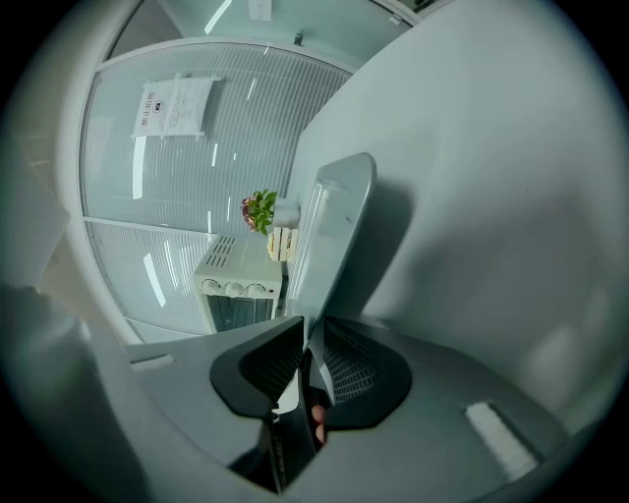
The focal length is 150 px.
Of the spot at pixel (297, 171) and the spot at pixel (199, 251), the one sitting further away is the spot at pixel (199, 251).
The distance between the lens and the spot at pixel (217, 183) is 64.2 cm.
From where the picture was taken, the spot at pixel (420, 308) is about 7.0 cm away.
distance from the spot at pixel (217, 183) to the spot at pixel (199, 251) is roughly 43.4 cm
